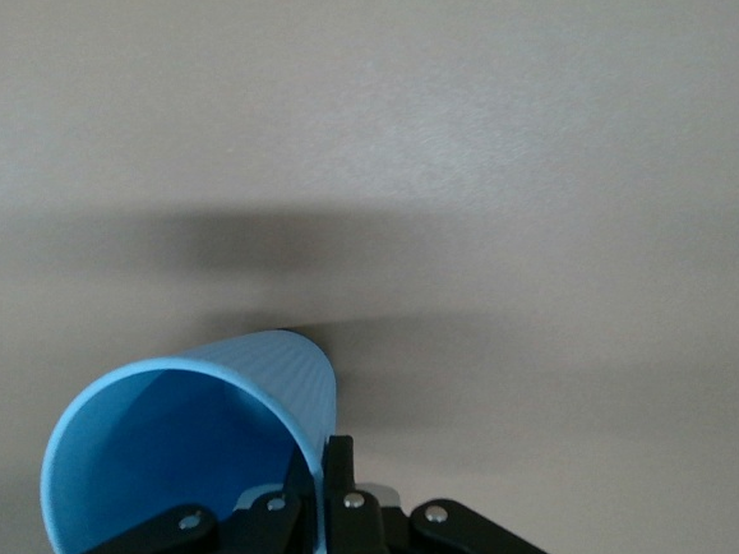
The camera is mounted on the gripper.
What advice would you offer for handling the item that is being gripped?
Grip gently to avoid deforming it.
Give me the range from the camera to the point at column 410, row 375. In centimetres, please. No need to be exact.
25cm
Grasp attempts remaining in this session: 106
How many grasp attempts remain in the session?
There are 106 grasp attempts remaining.
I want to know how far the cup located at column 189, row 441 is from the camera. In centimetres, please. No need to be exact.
19cm
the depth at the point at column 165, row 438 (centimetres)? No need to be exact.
18cm
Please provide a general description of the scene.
A light blue, ribbed cup lies against a plain greyish surface, with its open end facing the camera. Black gripper fingers with metal screws hold its rim, and soft shadows fall across the surface.
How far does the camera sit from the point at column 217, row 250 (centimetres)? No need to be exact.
23cm
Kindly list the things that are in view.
A blue cup, a black gripper and a plain greyish surface are in view.
